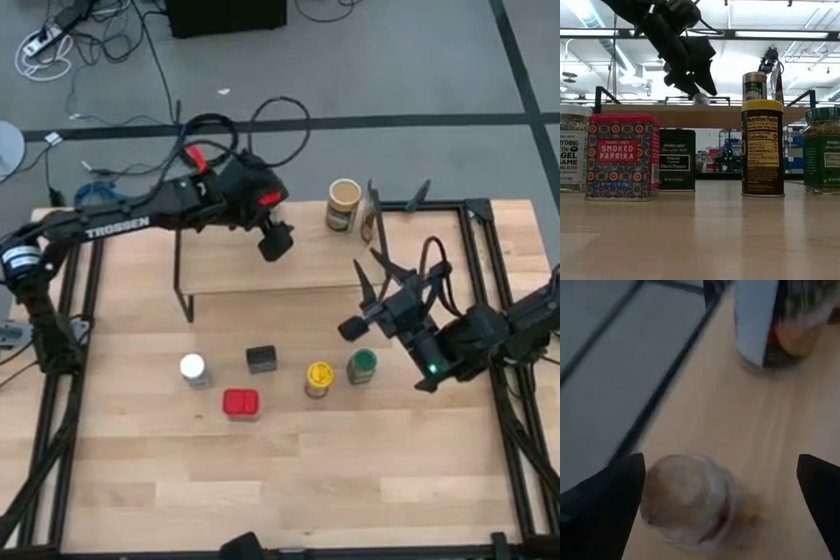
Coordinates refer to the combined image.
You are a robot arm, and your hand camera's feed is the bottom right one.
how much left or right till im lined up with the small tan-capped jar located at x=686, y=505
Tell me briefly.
15 mm to the left, more or less.

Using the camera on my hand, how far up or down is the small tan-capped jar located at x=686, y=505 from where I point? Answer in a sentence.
Move 8 mm down.

